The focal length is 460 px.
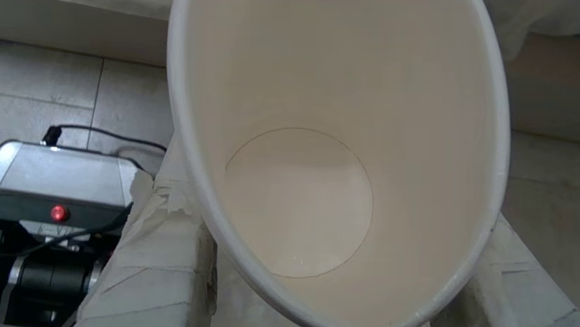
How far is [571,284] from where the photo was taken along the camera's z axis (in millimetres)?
1276

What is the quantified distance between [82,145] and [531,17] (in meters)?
0.983

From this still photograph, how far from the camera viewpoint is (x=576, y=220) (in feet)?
4.220

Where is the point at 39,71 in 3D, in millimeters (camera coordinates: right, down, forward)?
(-615, -224, 1101)

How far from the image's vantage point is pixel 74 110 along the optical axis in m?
1.110

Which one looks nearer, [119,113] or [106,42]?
[106,42]

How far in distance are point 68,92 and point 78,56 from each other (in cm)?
9.2

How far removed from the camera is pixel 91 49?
103.9cm

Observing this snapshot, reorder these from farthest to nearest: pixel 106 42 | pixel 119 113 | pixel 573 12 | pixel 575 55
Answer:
pixel 119 113 → pixel 106 42 → pixel 575 55 → pixel 573 12

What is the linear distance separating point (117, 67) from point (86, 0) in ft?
1.310

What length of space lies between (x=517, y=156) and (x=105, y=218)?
41.22 inches

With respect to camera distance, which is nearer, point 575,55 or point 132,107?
point 575,55

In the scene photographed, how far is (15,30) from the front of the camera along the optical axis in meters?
0.979

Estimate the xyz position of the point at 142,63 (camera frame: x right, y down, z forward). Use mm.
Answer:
(-362, -245, 1114)

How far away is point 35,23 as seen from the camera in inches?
35.68

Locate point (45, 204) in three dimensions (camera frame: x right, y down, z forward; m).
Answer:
(-0.468, 0.078, 0.856)

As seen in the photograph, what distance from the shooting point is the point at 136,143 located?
1.124 m

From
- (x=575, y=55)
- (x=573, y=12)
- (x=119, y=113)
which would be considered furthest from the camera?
(x=119, y=113)

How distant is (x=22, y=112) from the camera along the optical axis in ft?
3.594

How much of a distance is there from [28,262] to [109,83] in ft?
1.526

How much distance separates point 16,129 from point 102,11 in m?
0.499

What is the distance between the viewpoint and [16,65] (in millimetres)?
1095

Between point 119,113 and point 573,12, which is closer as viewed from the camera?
point 573,12
